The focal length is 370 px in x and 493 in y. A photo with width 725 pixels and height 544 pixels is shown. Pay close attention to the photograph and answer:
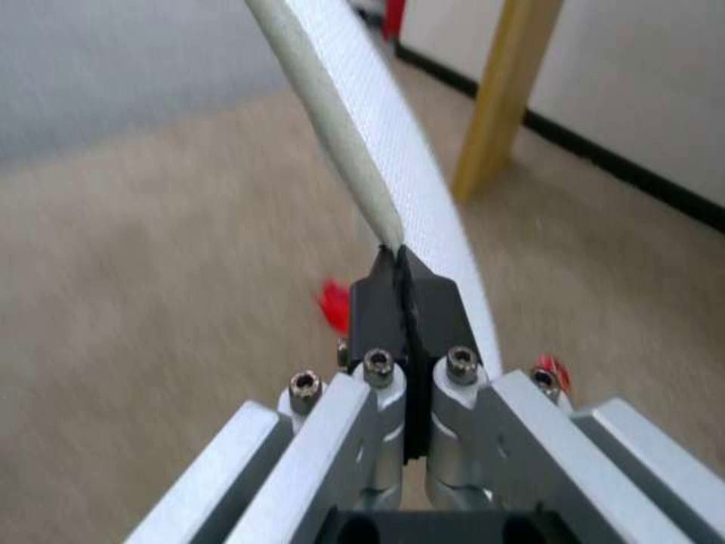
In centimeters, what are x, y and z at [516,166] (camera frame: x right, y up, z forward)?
(43.1, 21.9, 100.8)

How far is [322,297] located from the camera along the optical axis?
0.534m

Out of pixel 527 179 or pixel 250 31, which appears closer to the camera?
pixel 527 179

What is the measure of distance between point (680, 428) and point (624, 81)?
83.8cm

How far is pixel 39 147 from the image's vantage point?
66.2cm

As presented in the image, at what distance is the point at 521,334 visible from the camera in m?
0.588

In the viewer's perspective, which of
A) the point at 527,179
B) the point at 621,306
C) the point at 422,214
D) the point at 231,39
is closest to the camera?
the point at 422,214

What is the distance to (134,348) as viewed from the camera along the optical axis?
445 mm

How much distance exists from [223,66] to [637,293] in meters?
1.138

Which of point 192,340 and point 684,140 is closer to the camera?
point 192,340

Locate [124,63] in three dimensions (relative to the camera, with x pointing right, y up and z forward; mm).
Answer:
(-631, 414, 951)

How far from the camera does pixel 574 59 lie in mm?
1099

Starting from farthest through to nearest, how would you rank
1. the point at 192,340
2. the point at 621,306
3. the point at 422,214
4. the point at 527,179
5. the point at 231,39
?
the point at 231,39 → the point at 527,179 → the point at 621,306 → the point at 192,340 → the point at 422,214

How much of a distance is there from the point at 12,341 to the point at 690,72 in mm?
1477

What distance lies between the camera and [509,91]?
0.765m

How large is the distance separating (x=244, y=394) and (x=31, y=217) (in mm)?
414

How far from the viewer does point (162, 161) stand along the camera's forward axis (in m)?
0.700

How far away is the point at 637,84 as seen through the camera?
1.028 m

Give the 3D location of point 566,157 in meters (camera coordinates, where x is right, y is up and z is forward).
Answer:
(0.647, 0.269, 1.133)

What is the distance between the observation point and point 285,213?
673 mm

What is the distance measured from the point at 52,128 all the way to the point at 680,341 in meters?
1.236

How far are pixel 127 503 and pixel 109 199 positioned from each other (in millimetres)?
418

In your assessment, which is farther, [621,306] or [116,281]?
[621,306]
